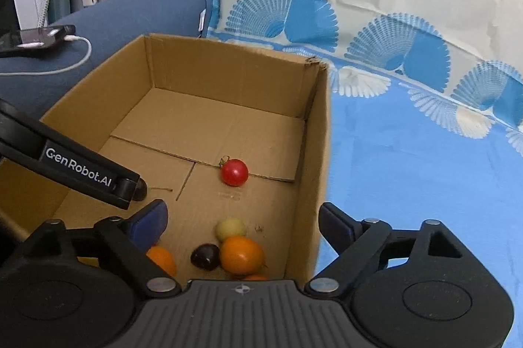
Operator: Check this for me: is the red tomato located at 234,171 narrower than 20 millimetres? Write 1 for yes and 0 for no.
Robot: 0
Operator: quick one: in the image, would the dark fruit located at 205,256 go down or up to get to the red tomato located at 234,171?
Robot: up
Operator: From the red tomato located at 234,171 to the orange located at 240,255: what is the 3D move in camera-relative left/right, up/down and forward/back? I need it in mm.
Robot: right by 8 millimetres / down by 63 millimetres / back by 90 millimetres
